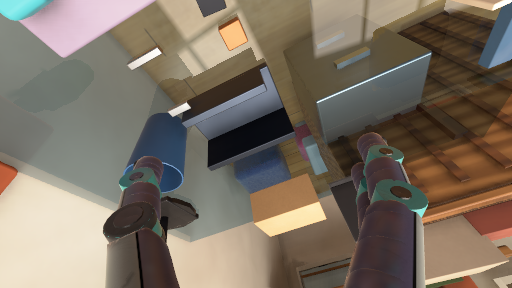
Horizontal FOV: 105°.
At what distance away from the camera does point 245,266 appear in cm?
125.0

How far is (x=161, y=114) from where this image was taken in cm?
38.5

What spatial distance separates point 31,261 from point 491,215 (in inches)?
43.18

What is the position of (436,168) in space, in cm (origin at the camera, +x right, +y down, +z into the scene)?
(56.9, 7.7, 62.8)

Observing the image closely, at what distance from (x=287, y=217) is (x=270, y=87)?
39.8 cm

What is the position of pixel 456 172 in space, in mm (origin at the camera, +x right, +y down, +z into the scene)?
(590, 84, 586)

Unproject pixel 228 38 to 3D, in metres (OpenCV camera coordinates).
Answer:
(-0.041, -0.158, 0.299)

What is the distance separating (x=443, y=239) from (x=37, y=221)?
100.4 centimetres

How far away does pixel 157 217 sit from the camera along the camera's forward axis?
0.079m

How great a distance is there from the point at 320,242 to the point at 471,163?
5.542 ft

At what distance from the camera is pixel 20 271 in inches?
15.34

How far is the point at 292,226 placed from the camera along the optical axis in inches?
25.49

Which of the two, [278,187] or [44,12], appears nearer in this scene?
[44,12]

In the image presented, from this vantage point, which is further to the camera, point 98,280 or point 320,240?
point 320,240

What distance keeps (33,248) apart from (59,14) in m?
0.471

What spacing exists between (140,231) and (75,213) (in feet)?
2.075

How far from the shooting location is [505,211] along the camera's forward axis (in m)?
0.525

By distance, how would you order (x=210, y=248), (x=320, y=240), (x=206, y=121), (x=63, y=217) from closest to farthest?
(x=206, y=121) → (x=63, y=217) → (x=210, y=248) → (x=320, y=240)

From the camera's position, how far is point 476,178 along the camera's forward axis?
0.572 metres

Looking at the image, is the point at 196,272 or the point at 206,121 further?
the point at 196,272

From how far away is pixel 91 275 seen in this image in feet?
1.618

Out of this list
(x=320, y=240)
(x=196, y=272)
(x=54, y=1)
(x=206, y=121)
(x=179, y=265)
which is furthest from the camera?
(x=320, y=240)

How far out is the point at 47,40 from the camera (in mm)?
272
